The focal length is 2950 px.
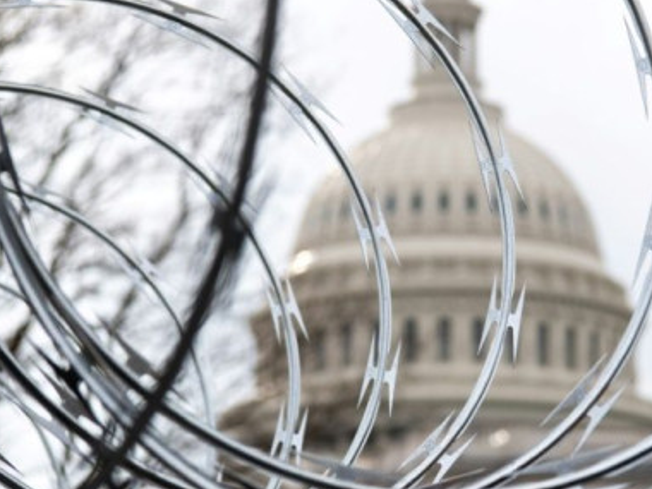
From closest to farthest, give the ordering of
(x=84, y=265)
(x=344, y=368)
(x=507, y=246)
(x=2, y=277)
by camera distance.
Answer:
(x=507, y=246), (x=2, y=277), (x=84, y=265), (x=344, y=368)

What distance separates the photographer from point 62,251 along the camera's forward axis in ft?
88.0

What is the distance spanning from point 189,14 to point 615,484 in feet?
9.31

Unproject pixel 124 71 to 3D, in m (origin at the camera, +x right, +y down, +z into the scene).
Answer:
(-2.01, -1.73, 29.38)

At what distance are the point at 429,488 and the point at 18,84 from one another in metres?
2.04

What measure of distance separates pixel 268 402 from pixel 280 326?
23.9 metres

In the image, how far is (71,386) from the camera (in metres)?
5.90

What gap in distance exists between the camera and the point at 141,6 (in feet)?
25.3

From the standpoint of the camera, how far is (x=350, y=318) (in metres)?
41.3

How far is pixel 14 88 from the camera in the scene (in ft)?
24.8

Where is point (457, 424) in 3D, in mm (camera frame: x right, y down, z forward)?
(318, 436, 7134)

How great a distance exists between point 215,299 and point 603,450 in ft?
7.64

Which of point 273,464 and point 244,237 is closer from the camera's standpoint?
point 244,237

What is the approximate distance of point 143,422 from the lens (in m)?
4.03

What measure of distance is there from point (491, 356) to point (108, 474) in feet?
11.4

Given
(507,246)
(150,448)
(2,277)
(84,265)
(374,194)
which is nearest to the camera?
(150,448)

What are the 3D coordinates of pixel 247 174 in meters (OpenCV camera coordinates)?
(-0.10, -0.09, 3.73)

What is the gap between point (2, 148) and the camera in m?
5.82

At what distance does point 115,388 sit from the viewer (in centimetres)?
528

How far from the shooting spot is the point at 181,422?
4790 mm

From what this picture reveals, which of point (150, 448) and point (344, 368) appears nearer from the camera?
point (150, 448)

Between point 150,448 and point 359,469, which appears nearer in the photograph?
point 150,448

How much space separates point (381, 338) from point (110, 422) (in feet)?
10.2
